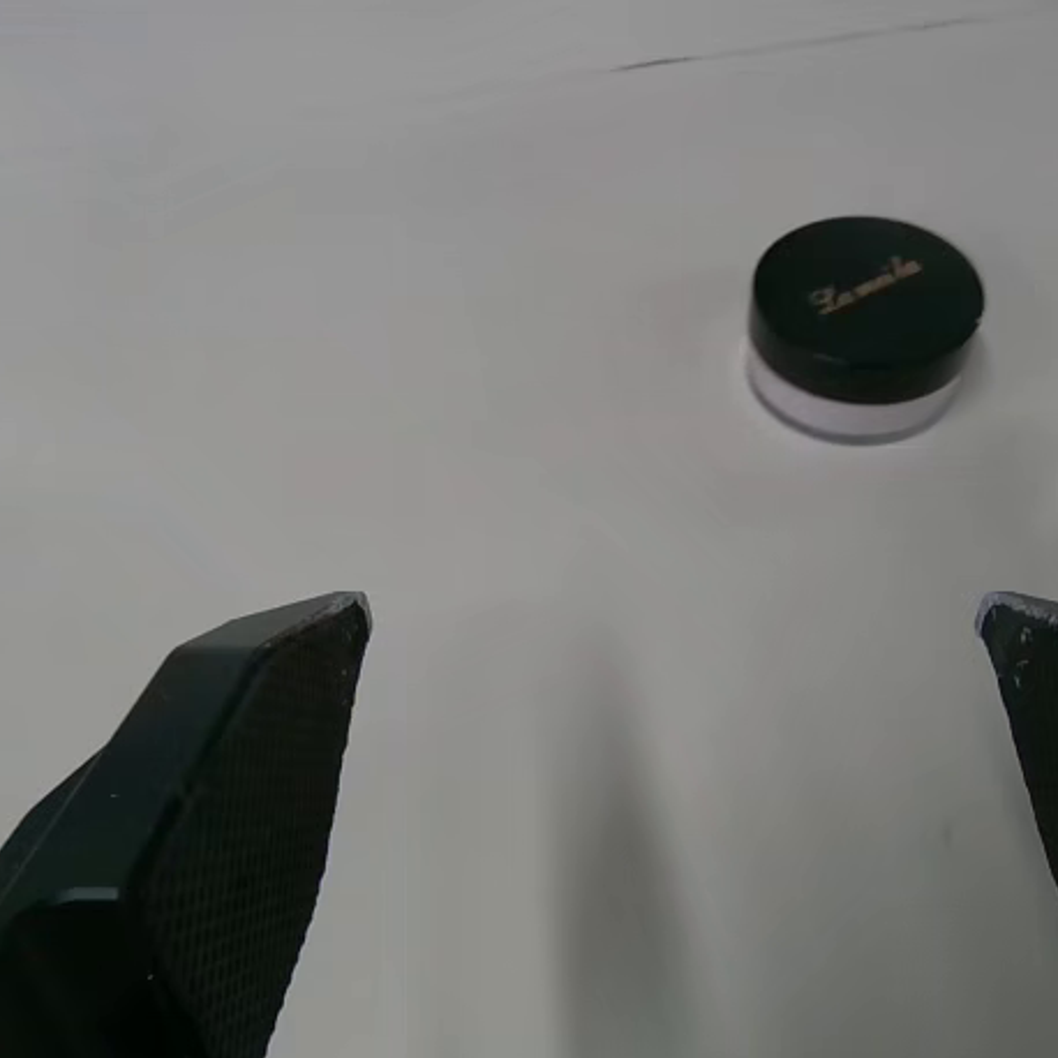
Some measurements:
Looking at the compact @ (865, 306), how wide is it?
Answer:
4.7cm.
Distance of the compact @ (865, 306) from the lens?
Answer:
20.3cm.
